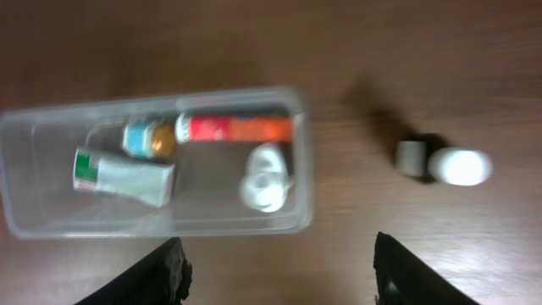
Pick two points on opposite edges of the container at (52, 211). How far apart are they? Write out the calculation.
True size ≈ 18.7 cm
Edge pixels: (154, 97), (158, 235)
Size in the image = sqrt((158 - 154)^2 + (235 - 97)^2) = 138 px
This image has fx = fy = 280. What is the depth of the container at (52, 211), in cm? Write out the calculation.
Depth = focal length * true size / size in the image = 280 * 18.7 / 138 = 37.9 cm
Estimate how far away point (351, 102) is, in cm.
33.1
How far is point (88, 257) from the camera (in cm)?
39.3
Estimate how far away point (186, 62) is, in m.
0.355
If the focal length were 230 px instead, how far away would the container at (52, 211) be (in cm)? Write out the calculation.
Depth = focal length * true size / size in the image = 230 * 18.7 / 138 = 31.2 cm
